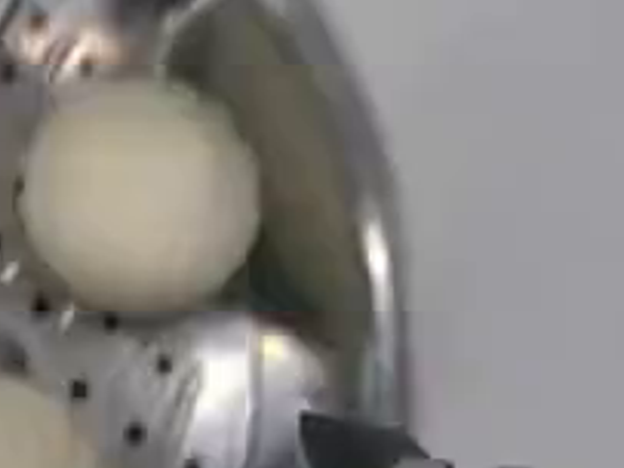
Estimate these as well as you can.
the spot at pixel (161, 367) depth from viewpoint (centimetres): 31.3
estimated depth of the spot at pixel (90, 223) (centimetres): 28.7
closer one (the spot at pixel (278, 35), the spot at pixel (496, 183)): spot at pixel (278, 35)
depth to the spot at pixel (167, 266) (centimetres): 29.3
